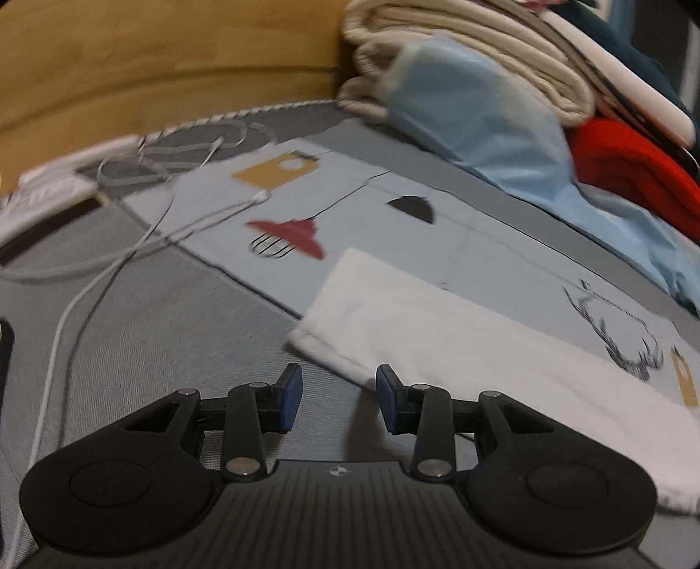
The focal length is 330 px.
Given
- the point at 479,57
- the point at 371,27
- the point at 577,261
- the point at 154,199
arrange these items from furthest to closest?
the point at 371,27
the point at 479,57
the point at 577,261
the point at 154,199

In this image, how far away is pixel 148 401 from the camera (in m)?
0.165

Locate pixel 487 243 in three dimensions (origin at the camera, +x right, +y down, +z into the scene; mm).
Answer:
(181, -61, 371)

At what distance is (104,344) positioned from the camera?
0.181 meters

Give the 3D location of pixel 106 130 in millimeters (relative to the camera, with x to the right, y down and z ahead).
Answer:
(-383, -265, 379)

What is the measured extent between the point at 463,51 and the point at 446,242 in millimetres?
436

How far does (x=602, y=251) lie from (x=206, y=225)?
2.104ft

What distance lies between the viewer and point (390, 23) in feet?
1.916

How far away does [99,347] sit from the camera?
178 millimetres

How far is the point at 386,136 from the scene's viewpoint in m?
0.621

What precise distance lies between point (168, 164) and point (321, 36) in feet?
1.712

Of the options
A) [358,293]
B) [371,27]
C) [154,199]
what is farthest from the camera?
[371,27]

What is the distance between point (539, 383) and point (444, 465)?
0.220 meters

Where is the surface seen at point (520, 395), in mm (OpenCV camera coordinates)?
(138, 79, 215)

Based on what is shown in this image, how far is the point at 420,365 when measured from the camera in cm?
22.0

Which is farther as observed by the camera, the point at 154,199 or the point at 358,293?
the point at 154,199

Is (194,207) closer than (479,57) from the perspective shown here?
Yes

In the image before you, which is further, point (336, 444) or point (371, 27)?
point (371, 27)

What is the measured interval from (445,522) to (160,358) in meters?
0.197

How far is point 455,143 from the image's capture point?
0.563 metres

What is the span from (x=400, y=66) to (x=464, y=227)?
14.75 inches

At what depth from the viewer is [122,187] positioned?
0.316 metres

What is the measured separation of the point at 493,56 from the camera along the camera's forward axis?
0.509m
